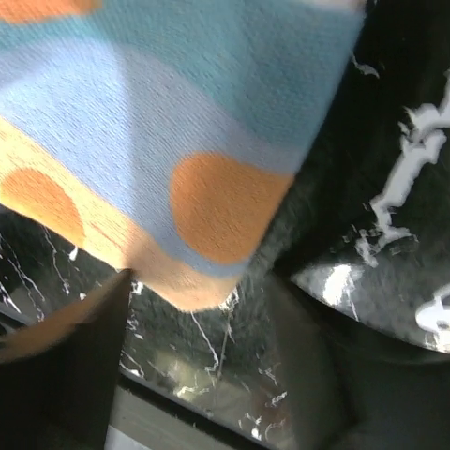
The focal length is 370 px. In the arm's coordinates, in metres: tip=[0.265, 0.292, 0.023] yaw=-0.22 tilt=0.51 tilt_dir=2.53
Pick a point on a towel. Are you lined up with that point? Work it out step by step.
Towel: pixel (146, 127)
Spot straight below the gripper: (199, 276)
Offset right in the image ≈ -0.012 m
Offset up in the image ≈ 0.064 m
Image right, in the arm's axes = (cos(yaw), sin(yaw)) = (cos(-0.22), sin(-0.22)) = (0.976, -0.218)
Image up, in the arm's axes = (-sin(yaw), cos(yaw)) = (0.218, 0.976)
Move = offset right × image right + offset up × image up = -0.012 × (0.976, -0.218) + 0.064 × (0.218, 0.976) = (0.002, 0.065) m
Target = tip + move = (0.265, 0.292) + (0.002, 0.065) = (0.267, 0.357) m
Length of the move = √(0.002² + 0.065²) = 0.065 m
Lined up (within 0.02 m)? 0.065 ≥ 0.02, so no
